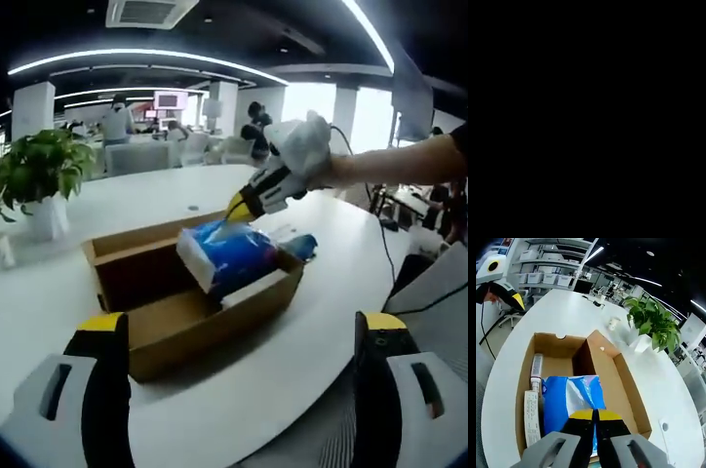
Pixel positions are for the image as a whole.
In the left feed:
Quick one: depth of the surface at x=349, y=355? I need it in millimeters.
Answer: 250 mm
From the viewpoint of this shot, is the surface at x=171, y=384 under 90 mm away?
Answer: No
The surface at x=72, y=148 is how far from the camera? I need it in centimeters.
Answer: 40.1 cm
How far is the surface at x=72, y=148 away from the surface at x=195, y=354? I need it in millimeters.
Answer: 577 mm
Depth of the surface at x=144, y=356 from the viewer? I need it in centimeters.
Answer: 17.7 cm
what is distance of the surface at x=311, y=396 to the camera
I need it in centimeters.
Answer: 19.7 cm
